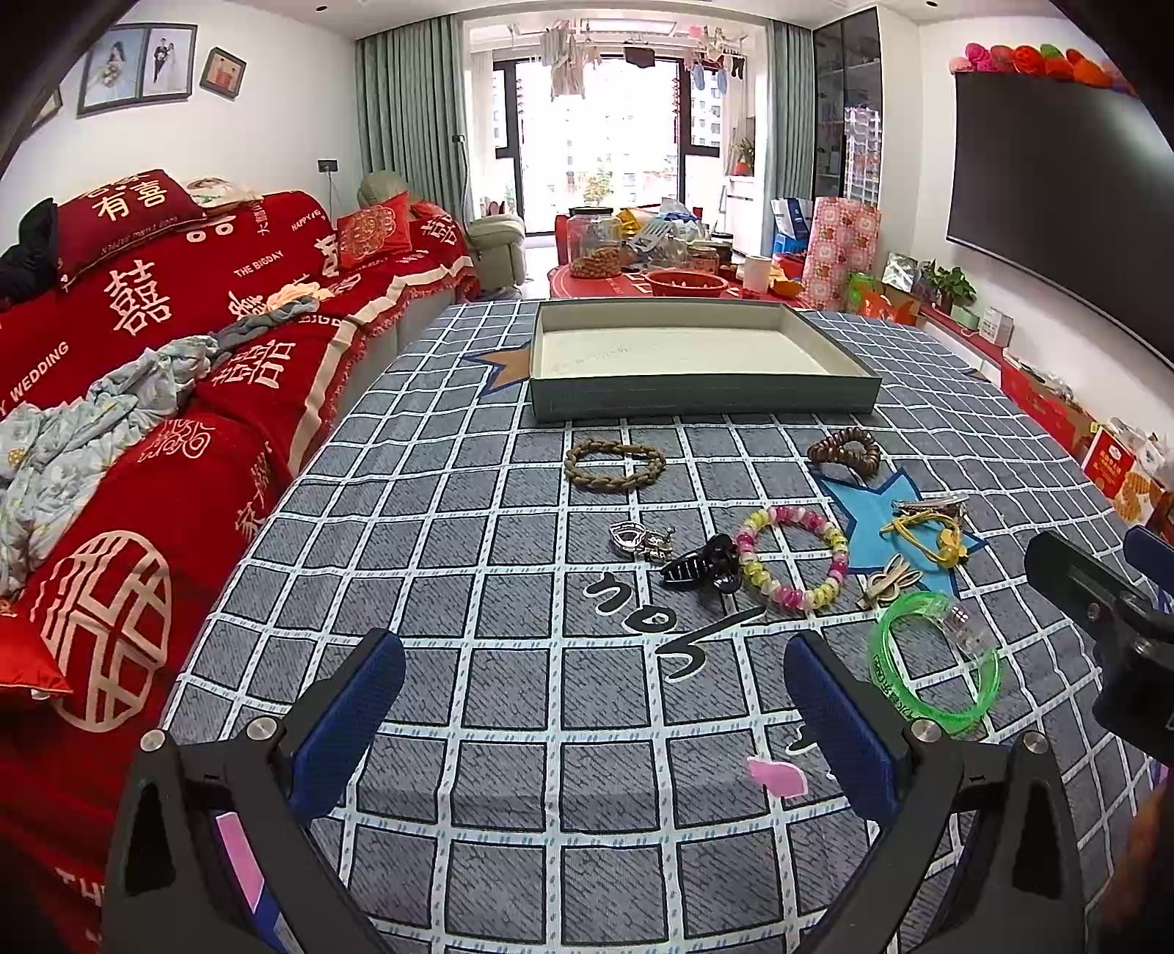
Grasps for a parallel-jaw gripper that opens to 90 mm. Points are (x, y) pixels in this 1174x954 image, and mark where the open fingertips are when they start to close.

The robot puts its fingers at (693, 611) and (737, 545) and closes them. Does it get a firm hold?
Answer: Yes

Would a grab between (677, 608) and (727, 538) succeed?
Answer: Yes

